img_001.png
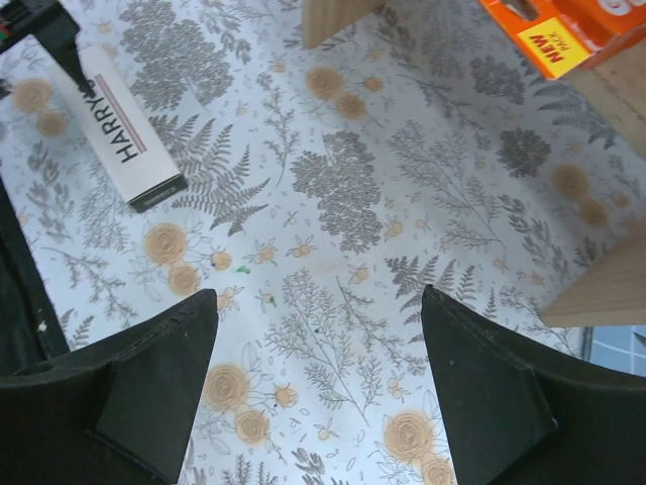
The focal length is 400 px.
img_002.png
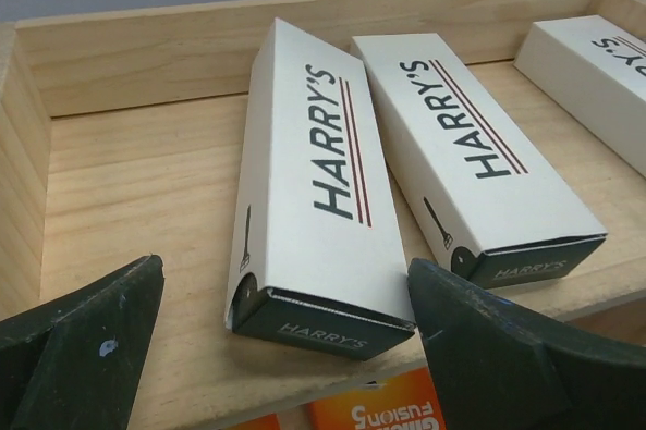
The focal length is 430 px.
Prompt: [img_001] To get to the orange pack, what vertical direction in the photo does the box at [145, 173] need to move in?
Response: up

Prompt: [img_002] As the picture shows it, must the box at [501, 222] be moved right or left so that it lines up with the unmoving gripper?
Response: left

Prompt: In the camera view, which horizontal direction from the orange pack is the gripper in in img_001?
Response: left

